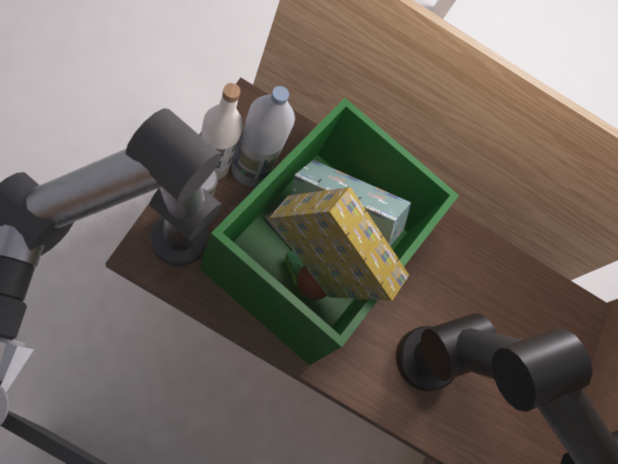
In this picture, how far from the camera is the box located at column 340, row 244?
(A) 1.72 m
(B) 4.40 m
(C) 2.75 m
(D) 1.08 m
Answer: D
Which one is closer to the lens, the point at column 296, row 240 or the point at column 324, row 163, in this image?
(A) the point at column 296, row 240
(B) the point at column 324, row 163
Answer: A
Depth of the point at column 102, row 17 from the viewer?
(A) 2.28 m
(B) 1.59 m
(C) 3.27 m
Answer: A
What's the 3D distance the box located at column 340, row 244 to the point at column 237, row 254?
(A) 0.18 m
(B) 0.35 m
Answer: A
Tell me: the point at column 284, row 254 or the point at column 237, row 254, which is nearer the camera?
(A) the point at column 237, row 254
(B) the point at column 284, row 254
Answer: A
I'd like the distance from the camera to the bottle located at column 224, row 127.
(A) 2.45 m
(B) 1.19 m
(C) 0.58 m
(D) 0.28 m
Answer: B
Camera-to-point at column 327, row 329 range?
(A) 0.65 m
(B) 1.10 m
(C) 0.23 m
(D) 0.38 m
Answer: B
Estimate the camera's range to the point at column 365, row 227.
(A) 0.62 m
(B) 1.08 m
Answer: B
